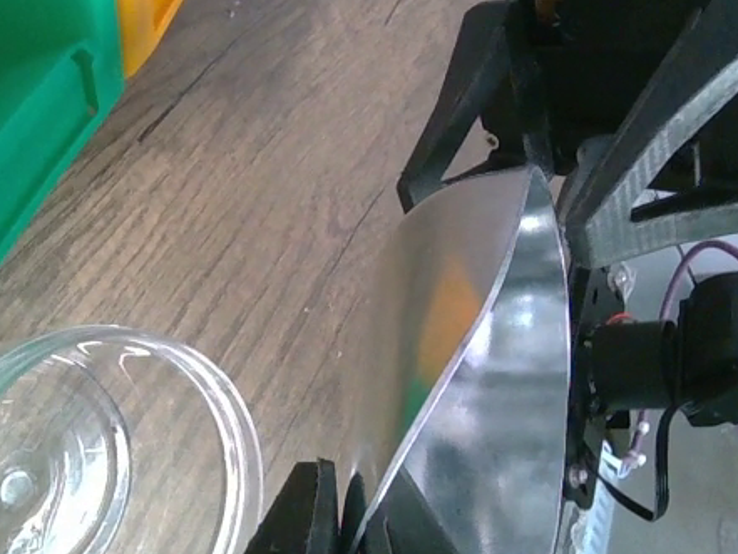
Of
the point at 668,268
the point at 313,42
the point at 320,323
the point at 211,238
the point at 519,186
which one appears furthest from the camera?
the point at 668,268

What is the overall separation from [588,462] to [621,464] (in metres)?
0.088

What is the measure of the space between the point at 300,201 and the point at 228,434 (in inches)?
5.54

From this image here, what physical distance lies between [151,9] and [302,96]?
12.2cm

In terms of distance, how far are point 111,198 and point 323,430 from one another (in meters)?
0.134

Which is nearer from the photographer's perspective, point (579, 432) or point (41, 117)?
point (41, 117)

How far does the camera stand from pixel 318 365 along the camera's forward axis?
0.956 ft

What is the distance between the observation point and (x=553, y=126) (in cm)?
23.1

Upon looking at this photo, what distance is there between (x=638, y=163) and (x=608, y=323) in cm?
40.4

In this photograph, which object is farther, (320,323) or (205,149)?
(320,323)

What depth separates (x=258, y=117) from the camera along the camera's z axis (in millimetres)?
284

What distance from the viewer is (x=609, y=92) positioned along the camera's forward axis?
21.1 centimetres

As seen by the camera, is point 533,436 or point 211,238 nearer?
point 533,436

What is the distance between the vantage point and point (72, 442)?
0.202m

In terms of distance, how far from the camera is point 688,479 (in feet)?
2.201

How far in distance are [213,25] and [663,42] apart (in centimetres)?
17.6

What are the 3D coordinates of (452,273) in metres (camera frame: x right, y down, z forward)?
(0.014, -0.001, 0.109)

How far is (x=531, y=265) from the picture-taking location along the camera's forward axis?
14.5cm

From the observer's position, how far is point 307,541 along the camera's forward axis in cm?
6.8

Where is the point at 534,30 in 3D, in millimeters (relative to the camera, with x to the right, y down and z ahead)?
(55, -81, 216)

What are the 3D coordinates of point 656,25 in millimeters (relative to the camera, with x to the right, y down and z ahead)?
(81, -71, 185)

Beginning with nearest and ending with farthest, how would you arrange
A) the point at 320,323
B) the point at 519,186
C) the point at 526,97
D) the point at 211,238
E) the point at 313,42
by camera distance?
1. the point at 519,186
2. the point at 526,97
3. the point at 211,238
4. the point at 320,323
5. the point at 313,42

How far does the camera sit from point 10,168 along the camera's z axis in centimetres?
15.9
